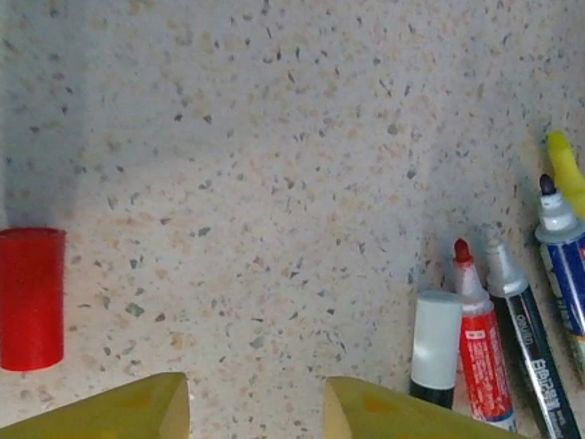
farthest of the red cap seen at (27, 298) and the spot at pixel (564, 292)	The spot at pixel (564, 292).
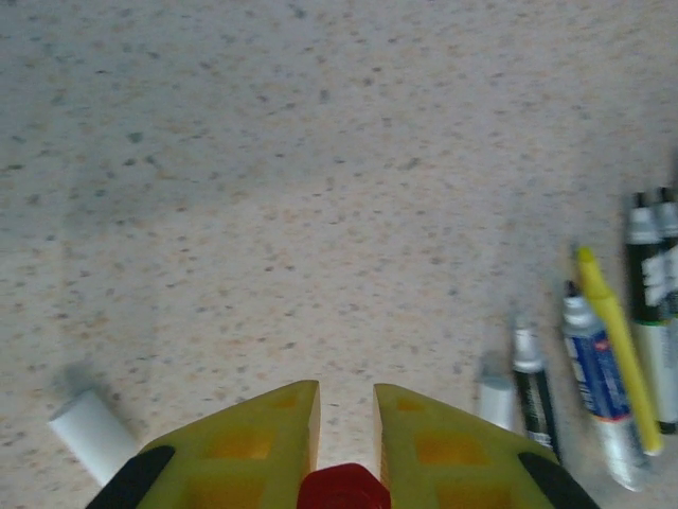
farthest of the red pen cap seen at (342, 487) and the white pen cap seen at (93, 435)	The white pen cap.
